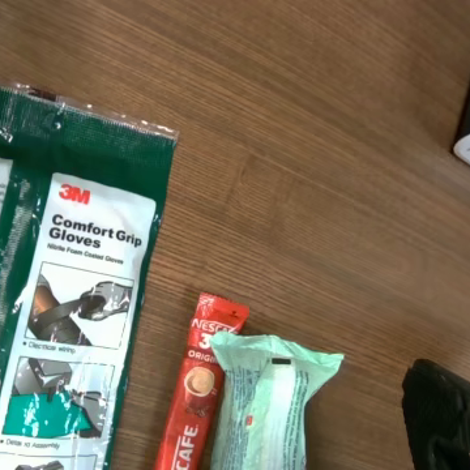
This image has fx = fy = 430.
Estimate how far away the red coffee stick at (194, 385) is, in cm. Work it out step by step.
Actual size ≈ 2.5 cm
Endpoints: (177, 380), (220, 393)
Size in the image = √((220 - 177)² + (393 - 380)²) = 45 px
Depth = focal length · actual size / size in the image = 430 · 2.5 / 45 = 23.9 cm
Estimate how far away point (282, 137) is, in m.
0.284
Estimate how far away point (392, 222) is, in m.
0.312
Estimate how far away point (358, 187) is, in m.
0.303
